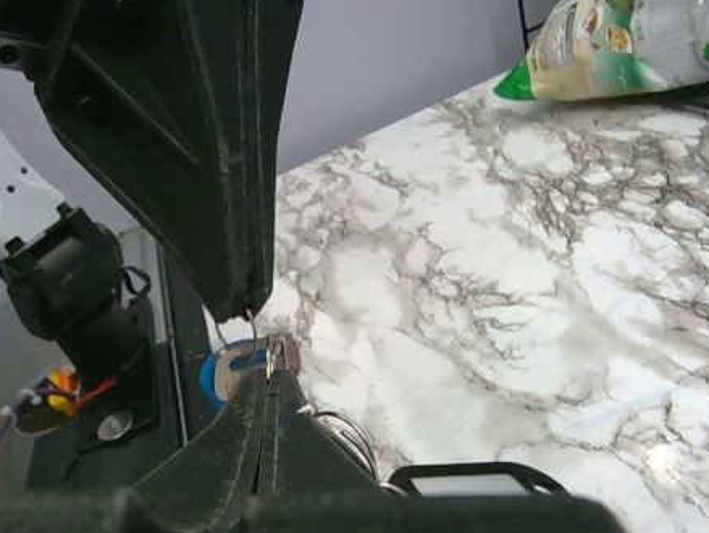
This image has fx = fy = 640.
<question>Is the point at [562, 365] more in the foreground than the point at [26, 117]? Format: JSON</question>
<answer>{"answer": true}</answer>
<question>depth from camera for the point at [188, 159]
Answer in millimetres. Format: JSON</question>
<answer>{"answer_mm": 151}</answer>
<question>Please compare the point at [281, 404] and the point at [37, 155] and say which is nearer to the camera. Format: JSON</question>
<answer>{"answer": "point at [281, 404]"}</answer>
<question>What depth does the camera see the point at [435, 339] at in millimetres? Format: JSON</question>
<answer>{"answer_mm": 457}</answer>
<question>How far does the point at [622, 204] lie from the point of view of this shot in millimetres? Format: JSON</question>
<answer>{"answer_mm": 520}</answer>
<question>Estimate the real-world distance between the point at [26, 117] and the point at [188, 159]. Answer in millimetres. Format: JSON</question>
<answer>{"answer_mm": 649}</answer>
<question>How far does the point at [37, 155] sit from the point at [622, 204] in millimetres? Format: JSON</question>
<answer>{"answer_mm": 614}</answer>
